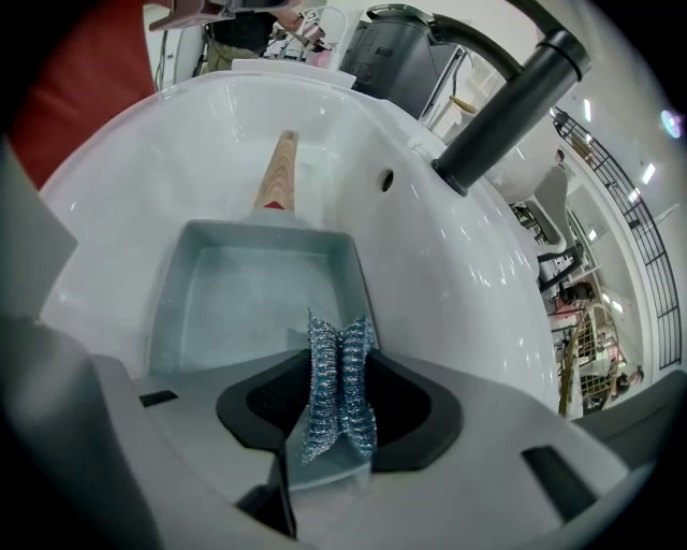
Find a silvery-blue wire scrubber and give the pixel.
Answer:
(344, 390)

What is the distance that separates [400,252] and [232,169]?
245 millimetres

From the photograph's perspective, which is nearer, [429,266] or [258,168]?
[429,266]

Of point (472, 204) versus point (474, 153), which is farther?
point (472, 204)

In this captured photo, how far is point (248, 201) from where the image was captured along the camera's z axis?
0.563 feet

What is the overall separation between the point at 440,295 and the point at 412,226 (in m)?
0.053

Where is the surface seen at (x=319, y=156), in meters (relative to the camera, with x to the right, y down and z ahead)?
(-0.043, -0.203, 0.243)

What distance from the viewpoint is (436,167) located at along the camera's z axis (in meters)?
0.112

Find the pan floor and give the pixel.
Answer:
(240, 305)

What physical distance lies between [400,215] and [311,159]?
211 millimetres

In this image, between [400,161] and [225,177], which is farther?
[225,177]

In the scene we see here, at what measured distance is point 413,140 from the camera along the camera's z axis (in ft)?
0.447

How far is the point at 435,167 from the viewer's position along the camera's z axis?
113 mm

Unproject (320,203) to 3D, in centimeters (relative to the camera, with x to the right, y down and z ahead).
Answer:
(-3.3, -9.5, 20.9)

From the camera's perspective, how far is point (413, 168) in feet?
0.358

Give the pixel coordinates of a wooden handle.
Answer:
(277,172)

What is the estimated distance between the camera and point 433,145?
146mm

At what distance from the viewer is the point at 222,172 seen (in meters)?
0.168

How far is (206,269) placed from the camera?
140mm
